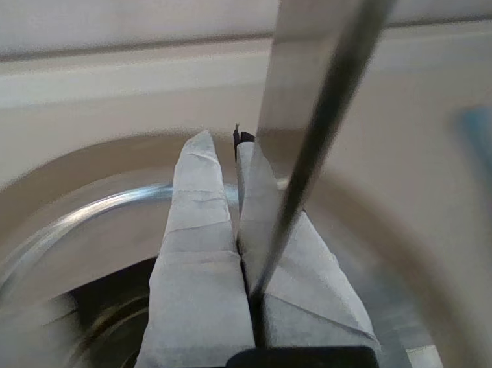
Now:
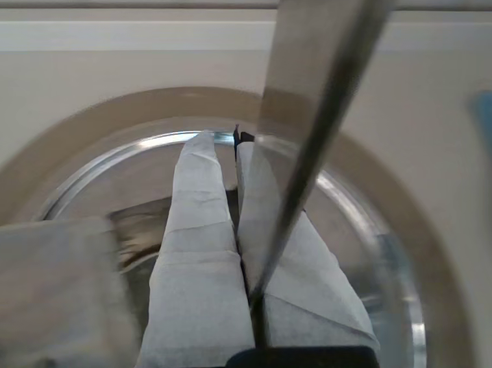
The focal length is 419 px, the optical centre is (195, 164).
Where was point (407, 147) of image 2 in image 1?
[391, 177]
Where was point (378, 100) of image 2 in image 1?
[352, 127]
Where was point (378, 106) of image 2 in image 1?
[353, 135]
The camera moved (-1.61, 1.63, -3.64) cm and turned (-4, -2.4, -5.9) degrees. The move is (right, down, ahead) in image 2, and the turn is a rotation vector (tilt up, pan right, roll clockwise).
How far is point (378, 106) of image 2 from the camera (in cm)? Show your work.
Same point in image 1: (353, 135)
Lens distortion: small
Corrected for the turn = (353, 135) rotated by (4, 2.4, 5.9) degrees = (378, 122)
Shift in y = 122 - 106 = 16 px
Pixels from centre = 122 - 164 = -42 px
Depth = (focal length · move down - pixels from centre · move ahead) / shift = (419 · 1.63 - (-42) · (-3.64)) / 16 = (682.97 - 152.88) / 16 = 530.09 / 16 = 33.1 cm
